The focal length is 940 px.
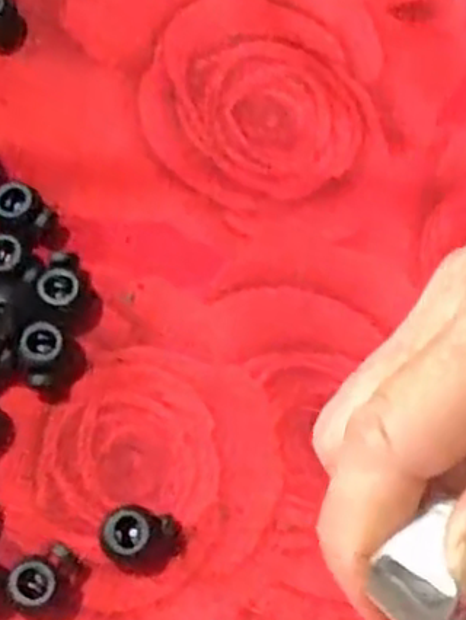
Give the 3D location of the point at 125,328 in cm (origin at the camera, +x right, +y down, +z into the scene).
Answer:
(-3.1, 0.5, 27.6)

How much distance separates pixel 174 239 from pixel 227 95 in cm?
4.8

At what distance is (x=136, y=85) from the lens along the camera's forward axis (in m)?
0.293

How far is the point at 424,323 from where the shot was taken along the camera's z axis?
0.634 feet

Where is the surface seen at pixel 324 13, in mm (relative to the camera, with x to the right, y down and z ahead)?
(29, -94, 297)

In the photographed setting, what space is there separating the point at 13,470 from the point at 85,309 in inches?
1.99

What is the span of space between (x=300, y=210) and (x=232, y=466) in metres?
0.079

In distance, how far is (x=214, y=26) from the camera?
29.7 centimetres

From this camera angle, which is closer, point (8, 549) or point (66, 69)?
point (8, 549)

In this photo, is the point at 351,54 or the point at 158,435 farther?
the point at 351,54

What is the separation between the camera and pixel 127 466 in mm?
263

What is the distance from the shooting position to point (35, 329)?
0.869 ft

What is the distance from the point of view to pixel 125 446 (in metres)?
0.264

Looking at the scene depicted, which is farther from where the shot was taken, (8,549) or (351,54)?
(351,54)

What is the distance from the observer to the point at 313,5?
11.75 inches

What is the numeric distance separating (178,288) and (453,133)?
9.5 cm

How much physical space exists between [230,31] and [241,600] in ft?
0.562

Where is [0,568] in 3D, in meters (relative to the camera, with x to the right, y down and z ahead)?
(-0.062, 0.069, 0.252)

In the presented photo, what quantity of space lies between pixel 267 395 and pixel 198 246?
0.166 feet

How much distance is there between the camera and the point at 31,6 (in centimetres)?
30.5

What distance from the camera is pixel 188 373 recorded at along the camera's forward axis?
26.9 cm
